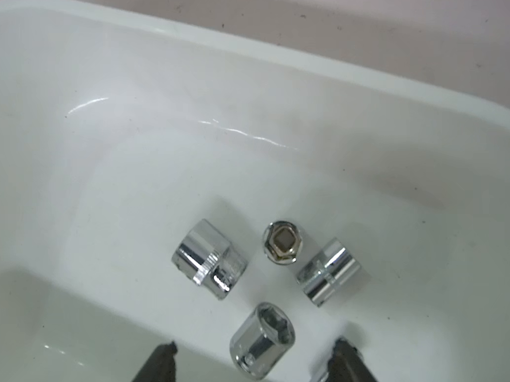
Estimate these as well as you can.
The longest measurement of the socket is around 32 millimetres.
